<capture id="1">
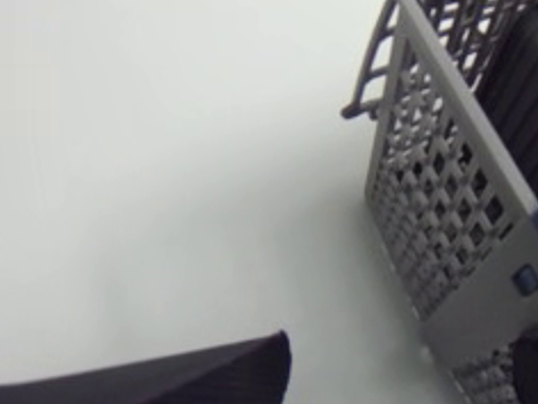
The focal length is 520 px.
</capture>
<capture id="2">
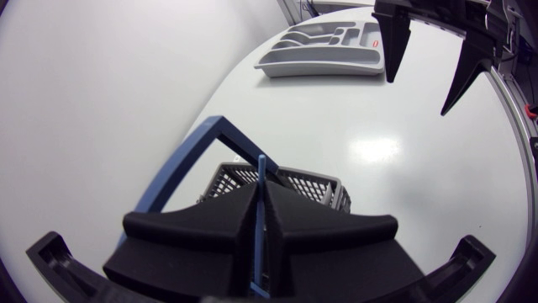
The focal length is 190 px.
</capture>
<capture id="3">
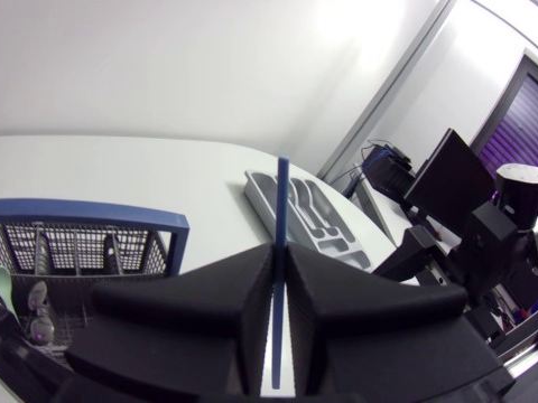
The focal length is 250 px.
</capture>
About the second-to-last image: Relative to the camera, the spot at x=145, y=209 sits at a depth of 8 centimeters.
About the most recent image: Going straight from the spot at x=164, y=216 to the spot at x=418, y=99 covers 231 centimeters.
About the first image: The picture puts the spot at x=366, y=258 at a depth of 20 centimeters.
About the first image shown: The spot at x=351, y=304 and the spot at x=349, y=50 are 13 centimeters apart.
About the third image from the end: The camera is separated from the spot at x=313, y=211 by 22 centimeters.
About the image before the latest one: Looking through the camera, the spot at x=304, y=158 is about 33 centimeters away.
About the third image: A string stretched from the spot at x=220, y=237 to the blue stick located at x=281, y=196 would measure 43 centimeters.
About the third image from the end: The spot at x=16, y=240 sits 22 centimeters from the camera.
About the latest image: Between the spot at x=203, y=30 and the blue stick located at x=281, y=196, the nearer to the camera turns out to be the blue stick located at x=281, y=196.
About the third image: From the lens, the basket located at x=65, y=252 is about 23 centimeters away.
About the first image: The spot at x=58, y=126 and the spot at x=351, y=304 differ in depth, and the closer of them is the spot at x=351, y=304.
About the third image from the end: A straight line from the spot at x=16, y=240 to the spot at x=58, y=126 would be 6 centimeters long.
